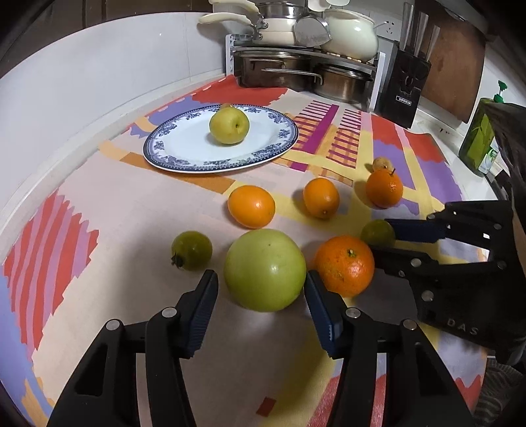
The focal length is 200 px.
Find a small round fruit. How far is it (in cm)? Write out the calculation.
Location: (251, 205)
Edge pixels: (231, 193), (271, 219)
Size in the image = √((271 − 231)² + (219 − 193)²) = 48 px
Actual size ≈ 3.7 cm
Depth = focal length × actual size / size in the image = 200 × 3.7 / 48 = 15.4 cm
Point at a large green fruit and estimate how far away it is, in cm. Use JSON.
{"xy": [265, 269], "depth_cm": 9.3}
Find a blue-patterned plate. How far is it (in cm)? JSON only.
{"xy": [181, 144], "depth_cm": 24.8}
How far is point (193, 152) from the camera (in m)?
0.234
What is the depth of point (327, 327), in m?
0.065
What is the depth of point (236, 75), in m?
0.473
